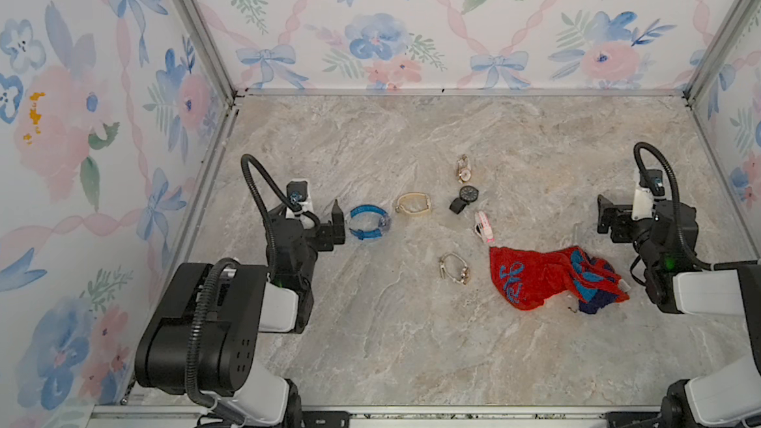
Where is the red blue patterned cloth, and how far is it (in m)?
(530, 279), 0.908 m
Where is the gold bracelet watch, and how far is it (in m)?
(453, 266), 0.937 m
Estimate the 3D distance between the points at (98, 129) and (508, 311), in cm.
76.0
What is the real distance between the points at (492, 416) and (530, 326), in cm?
16.2
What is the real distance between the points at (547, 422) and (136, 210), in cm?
81.0
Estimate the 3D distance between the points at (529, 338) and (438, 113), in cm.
56.2
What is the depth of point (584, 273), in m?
0.89
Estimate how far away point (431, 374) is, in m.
0.82
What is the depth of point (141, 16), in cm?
92.1
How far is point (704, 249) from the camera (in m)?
0.97
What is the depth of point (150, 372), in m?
0.45
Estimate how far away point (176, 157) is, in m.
1.06
